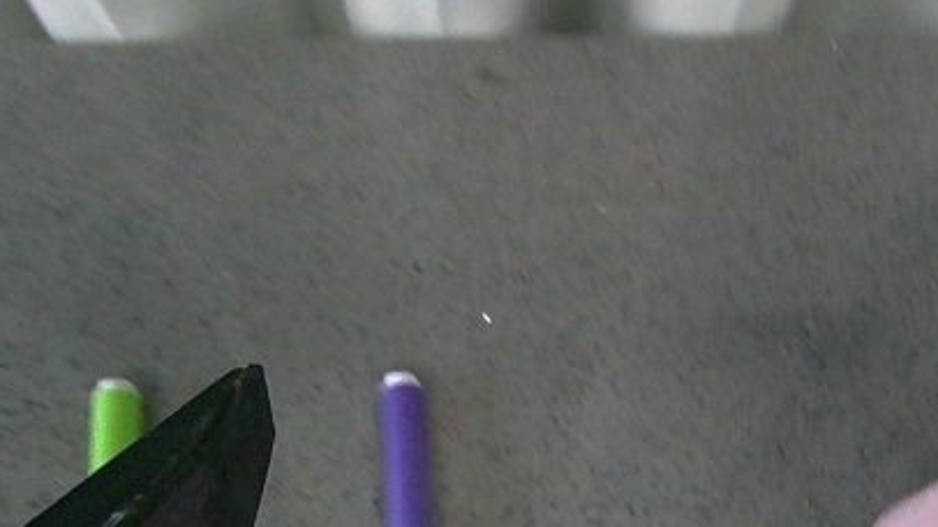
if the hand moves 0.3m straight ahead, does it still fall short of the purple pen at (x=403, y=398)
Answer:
No
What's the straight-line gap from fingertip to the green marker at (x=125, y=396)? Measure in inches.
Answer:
11
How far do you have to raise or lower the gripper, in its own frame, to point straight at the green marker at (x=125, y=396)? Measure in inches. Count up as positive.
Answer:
-6
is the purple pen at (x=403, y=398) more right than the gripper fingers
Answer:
No
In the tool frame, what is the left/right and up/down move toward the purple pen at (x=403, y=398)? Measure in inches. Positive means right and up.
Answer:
(-2, -6)
